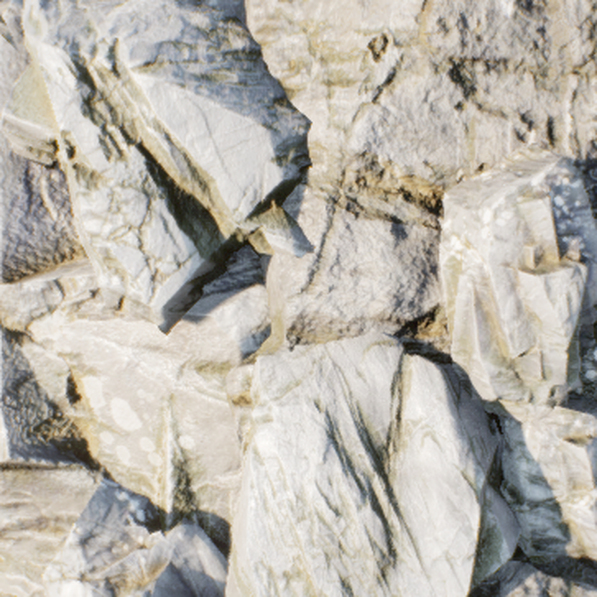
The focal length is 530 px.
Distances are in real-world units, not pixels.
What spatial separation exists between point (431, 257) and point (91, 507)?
8.83 m

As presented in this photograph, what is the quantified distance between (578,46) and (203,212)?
7.17 meters

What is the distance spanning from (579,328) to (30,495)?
12.0 meters

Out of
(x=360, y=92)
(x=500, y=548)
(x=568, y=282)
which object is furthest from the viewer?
(x=360, y=92)

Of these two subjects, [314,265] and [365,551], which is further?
[314,265]

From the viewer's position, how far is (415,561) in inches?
345

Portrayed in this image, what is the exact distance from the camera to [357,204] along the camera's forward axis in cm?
1000

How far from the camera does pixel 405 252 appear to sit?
9.85 metres

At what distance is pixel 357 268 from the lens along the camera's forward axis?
9950mm

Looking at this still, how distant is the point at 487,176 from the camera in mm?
9351

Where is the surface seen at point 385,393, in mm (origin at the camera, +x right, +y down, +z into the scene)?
(1666, 1841, 9703)

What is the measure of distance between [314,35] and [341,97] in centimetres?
131

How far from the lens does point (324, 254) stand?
1002 cm

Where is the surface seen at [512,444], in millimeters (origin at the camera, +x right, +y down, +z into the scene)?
(4124, 2836, 9601)

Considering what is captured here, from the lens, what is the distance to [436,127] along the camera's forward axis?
31.6ft

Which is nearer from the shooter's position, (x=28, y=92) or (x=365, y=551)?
(x=365, y=551)

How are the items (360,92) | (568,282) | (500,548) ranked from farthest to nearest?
(360,92) → (500,548) → (568,282)

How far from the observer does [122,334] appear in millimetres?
11277

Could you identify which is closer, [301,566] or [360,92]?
[301,566]

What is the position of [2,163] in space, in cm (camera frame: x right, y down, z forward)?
(-612, -270, 1184)

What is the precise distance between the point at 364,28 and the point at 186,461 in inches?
355

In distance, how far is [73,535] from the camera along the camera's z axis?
11078 mm

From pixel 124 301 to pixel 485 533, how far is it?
327 inches
